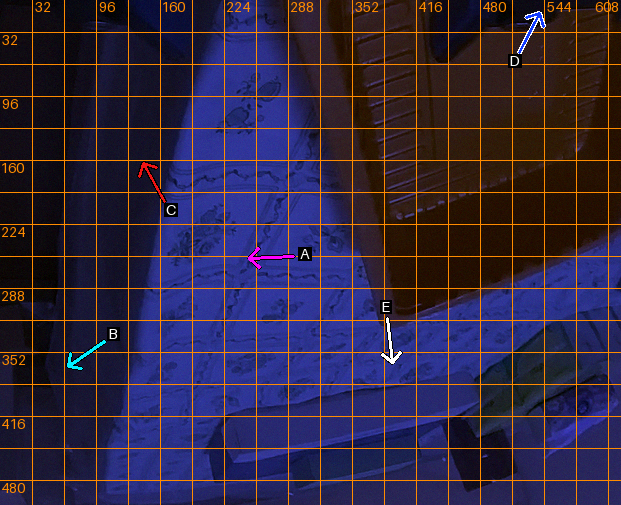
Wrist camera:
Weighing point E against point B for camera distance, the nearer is point E.
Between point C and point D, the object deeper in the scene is point C.
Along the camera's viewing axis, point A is 35.9 cm out.
